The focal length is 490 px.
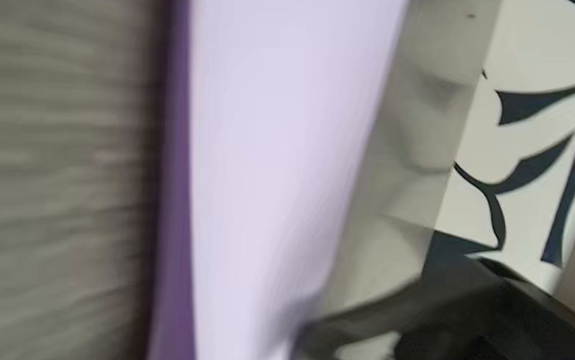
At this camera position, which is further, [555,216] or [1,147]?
[555,216]

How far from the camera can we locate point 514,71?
707 millimetres

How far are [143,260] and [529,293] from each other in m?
0.147

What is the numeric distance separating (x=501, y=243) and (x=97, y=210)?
724 mm

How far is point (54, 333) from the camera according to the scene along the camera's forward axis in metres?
0.055

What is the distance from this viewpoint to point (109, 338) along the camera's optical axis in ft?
0.217

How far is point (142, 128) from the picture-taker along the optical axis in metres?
0.062

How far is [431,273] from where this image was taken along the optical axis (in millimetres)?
176

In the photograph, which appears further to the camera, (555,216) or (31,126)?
(555,216)

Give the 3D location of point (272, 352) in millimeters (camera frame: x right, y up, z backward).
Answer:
(-5, -47, -141)

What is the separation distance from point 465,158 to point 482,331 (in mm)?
573

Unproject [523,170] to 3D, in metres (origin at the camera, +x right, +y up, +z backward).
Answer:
(0.294, 0.006, -0.705)

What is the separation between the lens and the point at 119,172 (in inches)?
2.37

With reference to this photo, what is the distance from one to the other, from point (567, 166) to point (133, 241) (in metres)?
0.721

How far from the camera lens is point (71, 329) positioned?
0.058m

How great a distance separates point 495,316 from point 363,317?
0.183 feet

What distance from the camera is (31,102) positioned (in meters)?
0.045

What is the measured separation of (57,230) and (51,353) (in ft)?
0.051

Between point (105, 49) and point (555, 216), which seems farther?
point (555, 216)

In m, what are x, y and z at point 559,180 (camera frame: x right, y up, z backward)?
(0.331, -0.006, -0.693)

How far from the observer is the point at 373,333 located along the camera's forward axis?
0.154 meters
